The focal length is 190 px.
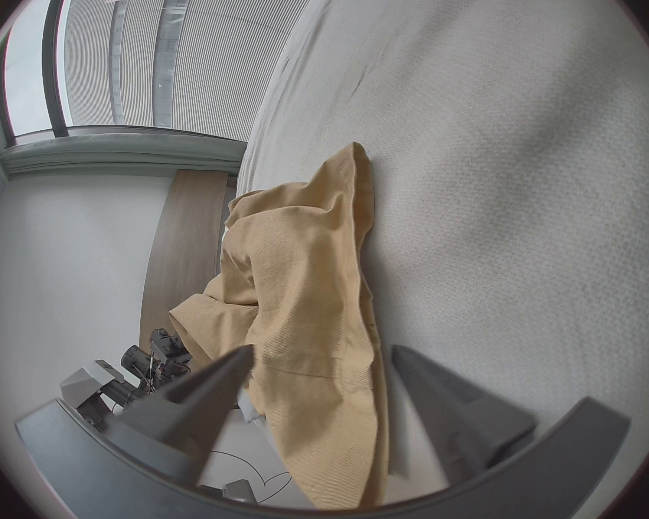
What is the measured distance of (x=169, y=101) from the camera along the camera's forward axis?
74.1 cm

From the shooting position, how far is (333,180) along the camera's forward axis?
122 millimetres

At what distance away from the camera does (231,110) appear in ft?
2.972

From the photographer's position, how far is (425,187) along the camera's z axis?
0.257ft

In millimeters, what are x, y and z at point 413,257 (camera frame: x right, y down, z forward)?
(42, -1, 86)

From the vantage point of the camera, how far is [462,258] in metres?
0.064

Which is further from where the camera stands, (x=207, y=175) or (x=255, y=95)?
(x=207, y=175)

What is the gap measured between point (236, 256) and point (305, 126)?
0.187 meters

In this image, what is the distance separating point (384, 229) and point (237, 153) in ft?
4.531

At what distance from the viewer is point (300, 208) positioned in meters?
0.127

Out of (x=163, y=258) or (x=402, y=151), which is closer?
(x=402, y=151)

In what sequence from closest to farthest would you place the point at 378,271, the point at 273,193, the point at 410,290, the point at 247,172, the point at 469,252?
the point at 469,252
the point at 410,290
the point at 378,271
the point at 273,193
the point at 247,172

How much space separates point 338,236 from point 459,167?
0.247 ft

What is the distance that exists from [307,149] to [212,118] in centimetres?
126.0

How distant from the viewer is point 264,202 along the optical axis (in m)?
0.148

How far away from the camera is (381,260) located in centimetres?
10.5

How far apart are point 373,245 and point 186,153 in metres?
1.448

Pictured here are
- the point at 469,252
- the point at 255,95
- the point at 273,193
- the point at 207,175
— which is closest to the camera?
the point at 469,252

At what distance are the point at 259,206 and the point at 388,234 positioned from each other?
105 millimetres

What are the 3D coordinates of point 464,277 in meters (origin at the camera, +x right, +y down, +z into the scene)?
(0.053, 0.007, 0.064)

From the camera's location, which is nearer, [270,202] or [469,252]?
[469,252]

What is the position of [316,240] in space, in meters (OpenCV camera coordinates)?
(-0.005, -0.012, 0.116)

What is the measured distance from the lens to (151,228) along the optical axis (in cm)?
91.2
